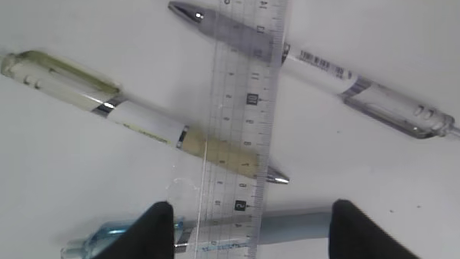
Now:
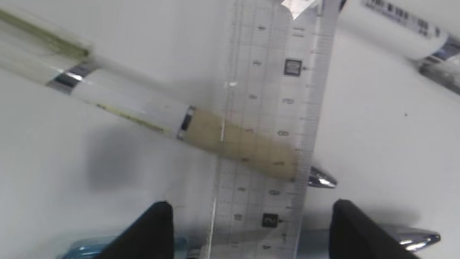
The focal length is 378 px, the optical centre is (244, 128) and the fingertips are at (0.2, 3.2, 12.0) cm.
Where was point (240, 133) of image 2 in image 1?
[218, 143]
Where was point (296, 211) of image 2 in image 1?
[258, 199]
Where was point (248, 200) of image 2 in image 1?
[225, 190]
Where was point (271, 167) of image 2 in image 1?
[240, 167]
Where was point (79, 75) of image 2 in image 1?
[112, 105]
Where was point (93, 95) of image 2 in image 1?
[121, 118]
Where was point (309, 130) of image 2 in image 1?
[265, 141]
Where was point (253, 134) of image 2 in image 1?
[227, 144]
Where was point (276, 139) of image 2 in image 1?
[243, 148]
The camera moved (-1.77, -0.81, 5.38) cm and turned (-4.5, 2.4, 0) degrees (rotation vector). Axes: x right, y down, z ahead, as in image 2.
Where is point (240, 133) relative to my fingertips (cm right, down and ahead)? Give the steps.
Match in image 1: (218, 143)
Lens distortion: small
Without the rotation = (218, 143) rotated by (4.5, -2.4, 0) degrees = (202, 113)
Disparity in x = 202 - 240 = -38 px
Pixels from centre = 202 - 244 = -42 px
Depth = (focal length * move right - pixels from centre * move ahead) / disparity = (378 * (-1.77) - (-42) * 5.38) / (-38) = (-669.06 - (-225.96)) / (-38) = -443.1 / (-38) = 11.7 cm
Right of the camera = (x - centre x) * depth / focal length = (240 - 244) * 11.7 / 378 = -0.1 cm
Down from the camera = (y - centre y) * depth / focal length = (133 - 128) * 11.7 / 378 = 0.2 cm
From the fingertips = (right, down, depth) - fingertips = (-0.1, 0.2, 11.7) - (0.2, 3.2, 12.0) = (-0.3, -3.0, -0.3) cm
Between the fingers? no
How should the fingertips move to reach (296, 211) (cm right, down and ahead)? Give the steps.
Match in image 1: (258, 199)
Lens distortion: small
Without the rotation = (258, 199) rotated by (4.5, -2.4, 0) degrees = (242, 169)
Disparity in x = 242 - 296 = -54 px
Pixels from centre = 242 - 244 = -2 px
Depth = (focal length * move right - pixels from centre * move ahead) / disparity = (378 * (-1.77) - (-2) * 5.38) / (-54) = (-669.06 - (-10.76)) / (-54) = -658.3 / (-54) = 12.2 cm
Right of the camera = (x - centre x) * depth / focal length = (296 - 244) * 12.2 / 378 = 1.7 cm
Down from the camera = (y - centre y) * depth / focal length = (211 - 128) * 12.2 / 378 = 2.7 cm
From the fingertips = (right, down, depth) - fingertips = (1.7, 2.7, 12.2) - (0.2, 3.2, 12.0) = (1.5, -0.5, 0.2) cm
Between the fingers? yes
